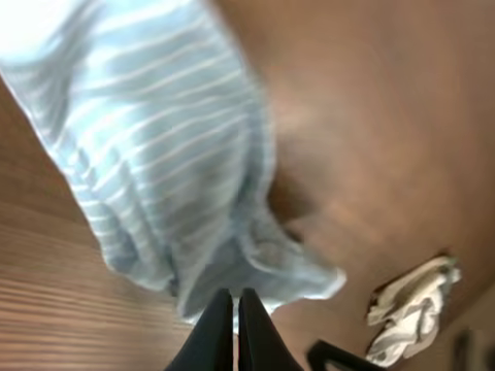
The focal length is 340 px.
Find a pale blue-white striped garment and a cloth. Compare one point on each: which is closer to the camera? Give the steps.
Pale blue-white striped garment: pixel (125, 71), depth: about 14.0 cm
Cloth: pixel (408, 303), depth: about 45.4 cm
Compare the depths: 14.0 < 45.4
Closer: pale blue-white striped garment
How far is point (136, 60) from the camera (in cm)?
14.1
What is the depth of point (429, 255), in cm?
43.6
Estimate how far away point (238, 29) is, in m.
0.163
